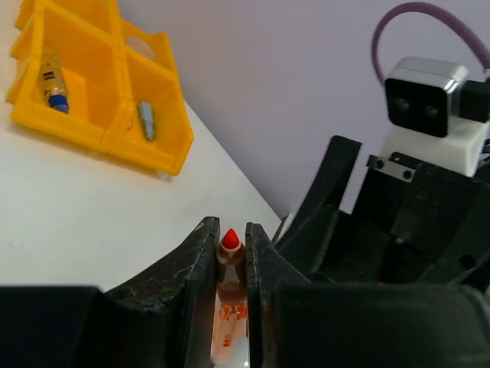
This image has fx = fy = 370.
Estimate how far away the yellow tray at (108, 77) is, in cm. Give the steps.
True span ≈ 24.0 cm
Opposite edges: (18, 37), (181, 94)
Apparent span = √((181 - 18)² + (94 - 37)²) = 173 px
Distance = focal length · true span / apparent span = 370 · 24.0 / 173 = 51.3 cm
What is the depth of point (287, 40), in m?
0.721
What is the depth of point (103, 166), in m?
0.501
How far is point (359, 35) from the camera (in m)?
0.677
